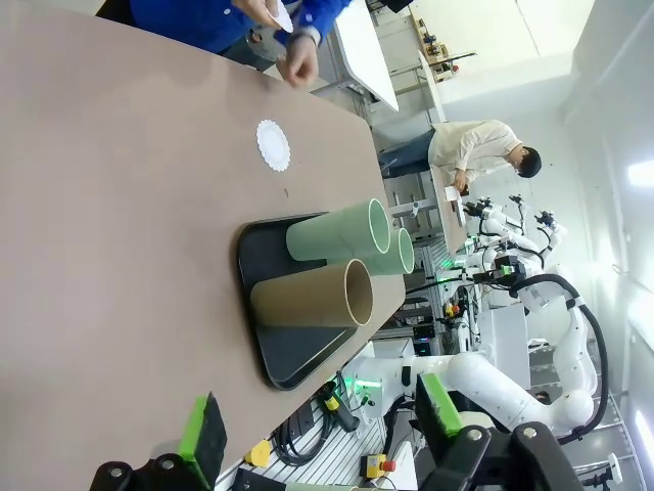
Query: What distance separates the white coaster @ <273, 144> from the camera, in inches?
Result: Its depth is about 25.1 in.
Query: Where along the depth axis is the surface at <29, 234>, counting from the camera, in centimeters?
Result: Its depth is about 25.9 cm.
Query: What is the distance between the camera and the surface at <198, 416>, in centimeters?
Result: I'd say 10.9 cm.
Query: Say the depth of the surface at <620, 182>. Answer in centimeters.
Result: Its depth is about 297.3 cm.
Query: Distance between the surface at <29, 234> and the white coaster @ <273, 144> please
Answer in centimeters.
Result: Approximately 45.1 cm.
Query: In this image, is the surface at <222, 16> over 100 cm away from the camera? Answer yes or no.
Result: No
